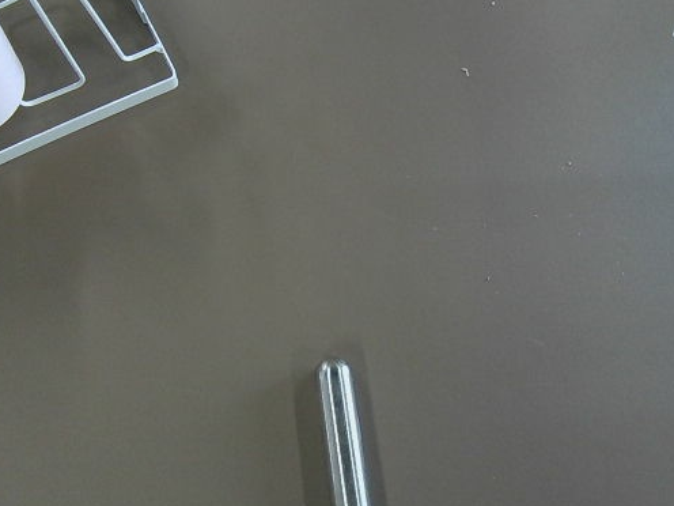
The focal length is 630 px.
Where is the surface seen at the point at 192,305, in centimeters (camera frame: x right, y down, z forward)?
(-9.5, 3.4, 41.4)

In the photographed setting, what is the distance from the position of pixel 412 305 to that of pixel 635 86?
248mm

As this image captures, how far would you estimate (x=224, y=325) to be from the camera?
0.414 metres

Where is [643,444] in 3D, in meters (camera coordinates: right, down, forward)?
(0.204, 0.127, 0.427)

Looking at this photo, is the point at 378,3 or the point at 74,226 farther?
the point at 378,3

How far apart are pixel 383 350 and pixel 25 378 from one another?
22.7 cm

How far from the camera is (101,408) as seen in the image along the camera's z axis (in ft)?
1.296

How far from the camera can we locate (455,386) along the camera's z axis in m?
0.421

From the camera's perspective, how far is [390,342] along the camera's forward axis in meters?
0.423

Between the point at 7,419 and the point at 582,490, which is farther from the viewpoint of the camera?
the point at 582,490

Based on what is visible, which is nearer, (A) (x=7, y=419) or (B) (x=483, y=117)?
(A) (x=7, y=419)

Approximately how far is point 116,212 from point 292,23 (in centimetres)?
18.9

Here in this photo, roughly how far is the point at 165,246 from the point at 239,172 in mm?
72

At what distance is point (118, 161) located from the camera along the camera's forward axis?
1.409 ft

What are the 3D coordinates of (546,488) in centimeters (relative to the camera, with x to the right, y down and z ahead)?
(13.5, 15.2, 41.4)

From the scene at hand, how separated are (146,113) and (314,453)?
0.841ft

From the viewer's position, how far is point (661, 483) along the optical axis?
0.422 m

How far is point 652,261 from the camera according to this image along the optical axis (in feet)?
1.493

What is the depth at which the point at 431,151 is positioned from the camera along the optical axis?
0.455 metres

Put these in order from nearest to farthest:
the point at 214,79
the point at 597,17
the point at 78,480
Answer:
the point at 78,480 → the point at 214,79 → the point at 597,17

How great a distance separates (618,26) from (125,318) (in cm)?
42.9

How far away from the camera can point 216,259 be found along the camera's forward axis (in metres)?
0.422

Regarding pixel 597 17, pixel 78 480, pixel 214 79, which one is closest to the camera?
pixel 78 480
